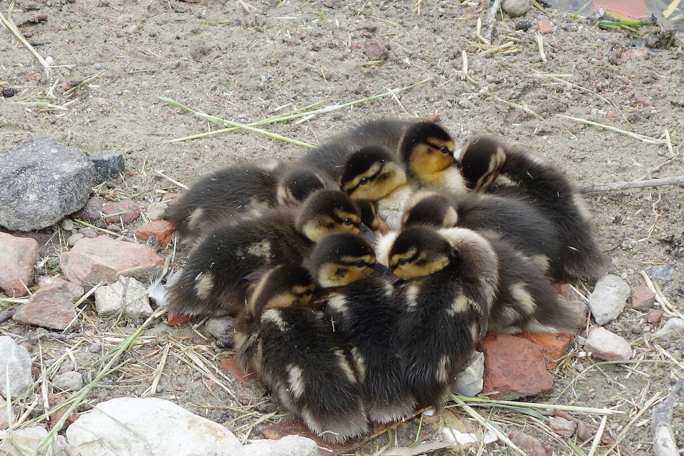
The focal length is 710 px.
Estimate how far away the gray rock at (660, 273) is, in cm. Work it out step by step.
Edges: (649, 273), (674, 273)
Real size ≈ 11.4 cm
Size in the image = 674 - 649 = 25 px
Depth = focal length × real size / size in the image = 710 × 11.4 / 25 = 323.8 cm
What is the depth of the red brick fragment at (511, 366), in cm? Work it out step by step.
Edges: (483, 376), (551, 376)
Real size ≈ 26.5 cm
Size in the image = 551 - 483 = 68 px
Depth = focal length × real size / size in the image = 710 × 26.5 / 68 = 276.7 cm
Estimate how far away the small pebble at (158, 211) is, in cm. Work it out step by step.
Edges: (146, 211), (165, 211)
Real size ≈ 9.6 cm
Size in the image = 165 - 146 = 19 px
Depth = focal length × real size / size in the image = 710 × 9.6 / 19 = 358.7 cm
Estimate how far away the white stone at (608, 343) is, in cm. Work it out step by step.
Edges: (587, 335), (631, 358)
Real size ≈ 20.0 cm
Size in the image = √((631 - 587)² + (358 - 335)²) = 50 px
Depth = focal length × real size / size in the image = 710 × 20.0 / 50 = 284.0 cm
